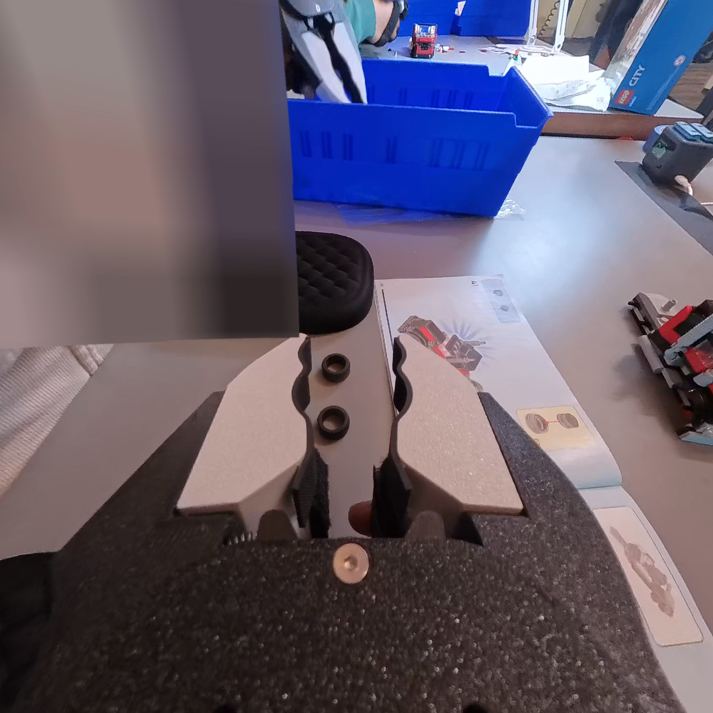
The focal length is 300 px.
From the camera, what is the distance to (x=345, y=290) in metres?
0.250

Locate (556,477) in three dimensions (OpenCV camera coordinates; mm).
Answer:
(46, 28, 69)

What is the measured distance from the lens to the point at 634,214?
1.235 ft

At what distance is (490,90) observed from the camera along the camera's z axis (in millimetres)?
412

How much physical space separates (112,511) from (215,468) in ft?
0.065

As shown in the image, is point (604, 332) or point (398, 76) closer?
point (604, 332)

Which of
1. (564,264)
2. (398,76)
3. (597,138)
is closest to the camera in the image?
(564,264)

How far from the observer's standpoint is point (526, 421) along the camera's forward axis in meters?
0.201

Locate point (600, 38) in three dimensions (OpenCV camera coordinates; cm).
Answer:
(229.7, -299.6, 281.4)

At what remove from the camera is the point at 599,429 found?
0.198 m

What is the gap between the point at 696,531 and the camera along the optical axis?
163 mm

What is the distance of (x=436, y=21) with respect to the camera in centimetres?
111.0

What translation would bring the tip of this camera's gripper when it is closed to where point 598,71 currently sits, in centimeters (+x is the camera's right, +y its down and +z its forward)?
(49.5, -57.2, 46.4)

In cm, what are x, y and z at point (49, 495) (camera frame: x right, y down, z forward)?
(-17.2, 7.8, 16.8)

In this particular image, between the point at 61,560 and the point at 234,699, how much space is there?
0.169m

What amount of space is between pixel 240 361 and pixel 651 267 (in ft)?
1.351

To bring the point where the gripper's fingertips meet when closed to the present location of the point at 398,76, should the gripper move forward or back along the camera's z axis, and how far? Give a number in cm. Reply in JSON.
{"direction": "forward", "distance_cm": 27.2}

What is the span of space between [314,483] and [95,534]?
0.120 metres

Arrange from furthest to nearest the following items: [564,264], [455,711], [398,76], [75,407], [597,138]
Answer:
[597,138]
[398,76]
[564,264]
[75,407]
[455,711]

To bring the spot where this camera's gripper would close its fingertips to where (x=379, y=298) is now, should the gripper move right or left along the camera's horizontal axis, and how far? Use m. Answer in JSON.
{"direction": "right", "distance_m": 0.023}

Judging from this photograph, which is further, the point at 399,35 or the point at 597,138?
the point at 399,35

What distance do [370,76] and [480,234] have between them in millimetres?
293

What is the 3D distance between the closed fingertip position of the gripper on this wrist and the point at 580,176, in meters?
0.516

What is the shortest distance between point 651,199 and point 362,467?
53.1cm

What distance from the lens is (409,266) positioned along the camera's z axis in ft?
0.993

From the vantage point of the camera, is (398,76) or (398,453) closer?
(398,453)

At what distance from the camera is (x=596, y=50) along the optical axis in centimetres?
287.3
